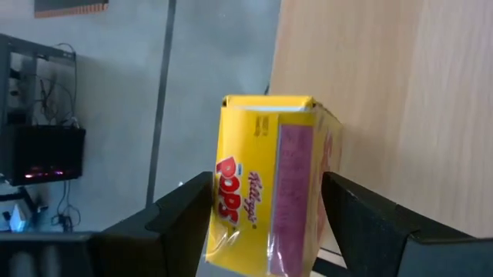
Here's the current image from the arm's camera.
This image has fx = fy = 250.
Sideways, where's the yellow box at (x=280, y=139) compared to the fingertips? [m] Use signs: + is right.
0.001
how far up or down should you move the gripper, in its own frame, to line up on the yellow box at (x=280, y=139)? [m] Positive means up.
0.026
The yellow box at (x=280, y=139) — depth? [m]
0.086
